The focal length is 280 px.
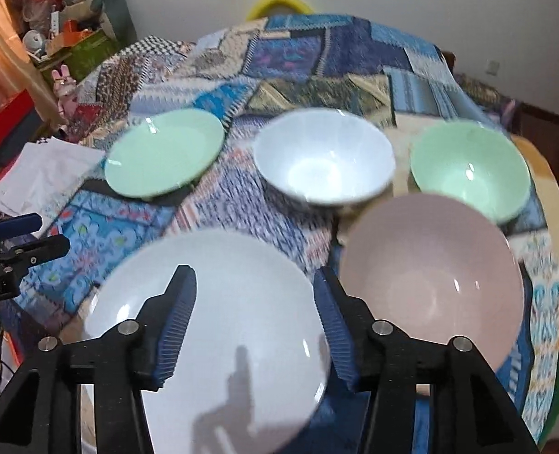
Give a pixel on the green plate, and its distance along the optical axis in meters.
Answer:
(165, 157), 0.370 meters

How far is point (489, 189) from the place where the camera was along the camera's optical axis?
0.265 m

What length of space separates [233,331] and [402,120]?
0.399m

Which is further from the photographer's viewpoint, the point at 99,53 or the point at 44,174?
the point at 99,53

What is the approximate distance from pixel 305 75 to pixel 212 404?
55.8 centimetres

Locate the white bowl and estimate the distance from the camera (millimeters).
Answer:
[325,162], 322 millimeters

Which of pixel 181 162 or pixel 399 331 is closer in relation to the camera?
pixel 399 331

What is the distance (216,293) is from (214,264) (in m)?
0.025

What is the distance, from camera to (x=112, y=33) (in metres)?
1.110

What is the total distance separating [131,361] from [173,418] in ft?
0.491

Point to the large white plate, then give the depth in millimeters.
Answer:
[224, 313], 217 millimeters

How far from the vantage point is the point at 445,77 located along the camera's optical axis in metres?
0.490

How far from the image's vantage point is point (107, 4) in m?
0.989

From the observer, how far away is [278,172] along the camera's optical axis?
0.300m

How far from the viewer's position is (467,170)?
28.9cm

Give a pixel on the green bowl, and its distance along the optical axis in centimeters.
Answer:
(468, 169), 28.7 centimeters

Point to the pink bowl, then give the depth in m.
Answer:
(435,281), 0.217 m

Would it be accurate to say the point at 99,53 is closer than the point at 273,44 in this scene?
No

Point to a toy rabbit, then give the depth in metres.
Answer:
(62,82), 0.705 metres

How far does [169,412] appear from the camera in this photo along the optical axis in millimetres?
167

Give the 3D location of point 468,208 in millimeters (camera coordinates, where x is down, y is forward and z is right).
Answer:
(-12, 204, 163)

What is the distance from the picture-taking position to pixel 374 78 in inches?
18.24

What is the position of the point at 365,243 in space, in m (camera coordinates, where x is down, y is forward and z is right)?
(0.013, 0.206, 0.064)
